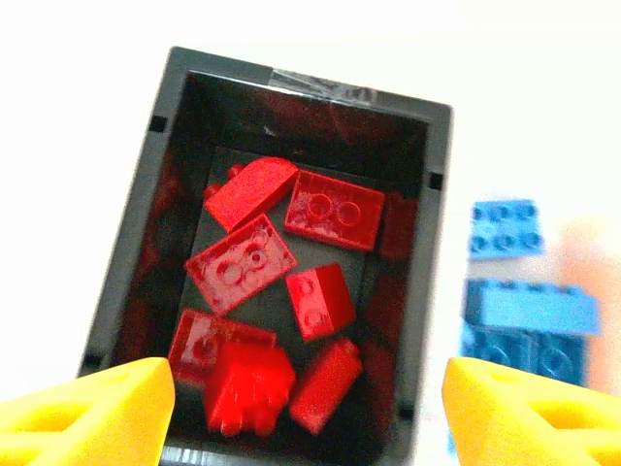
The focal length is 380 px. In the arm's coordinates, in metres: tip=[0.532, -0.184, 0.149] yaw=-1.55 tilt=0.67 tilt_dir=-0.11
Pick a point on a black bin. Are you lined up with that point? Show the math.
Black bin: at (141, 252)
Going straight down, the gripper lands at: (284, 344)
Offset right in the picture ≈ -0.058 m
Offset up in the picture ≈ 0.038 m
Picture right, in the arm's axes = (cos(yaw), sin(yaw)) = (cos(-1.55), sin(-1.55)) = (0.021, -1.000)
Picture up, in the arm's axes = (-sin(yaw), cos(yaw)) = (1.000, 0.021)
Move = offset right × picture right + offset up × picture up = -0.058 × (0.021, -1.000) + 0.038 × (1.000, 0.021) = (0.037, 0.059) m
Goal = tip + move = (0.532, -0.184) + (0.037, 0.059) = (0.569, -0.125) m
Distance to move = √(0.037² + 0.059²) = 0.070 m
Lined up (within 0.02 m)? 0.070 ≥ 0.02, so no
